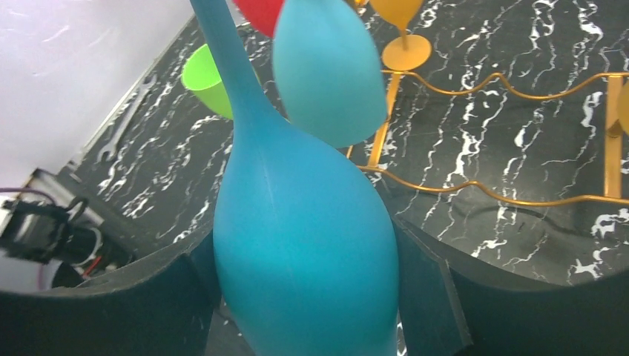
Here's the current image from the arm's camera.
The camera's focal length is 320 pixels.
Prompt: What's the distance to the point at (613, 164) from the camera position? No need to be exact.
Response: ~309 millimetres.

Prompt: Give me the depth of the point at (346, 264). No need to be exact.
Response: ~95 millimetres.

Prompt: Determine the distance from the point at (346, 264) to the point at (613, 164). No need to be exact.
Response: ~355 millimetres.

